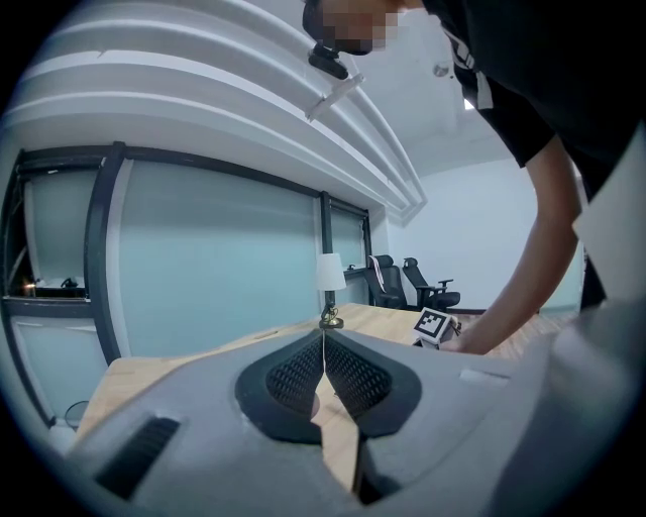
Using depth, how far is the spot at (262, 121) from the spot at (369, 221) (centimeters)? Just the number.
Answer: 176.2
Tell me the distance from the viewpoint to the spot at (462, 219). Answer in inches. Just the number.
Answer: 75.9
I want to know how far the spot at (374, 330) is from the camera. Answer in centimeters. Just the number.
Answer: 65.2
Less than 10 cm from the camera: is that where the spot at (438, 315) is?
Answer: no
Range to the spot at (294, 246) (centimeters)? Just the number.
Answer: 131.0
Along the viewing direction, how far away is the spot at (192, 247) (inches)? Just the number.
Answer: 29.7
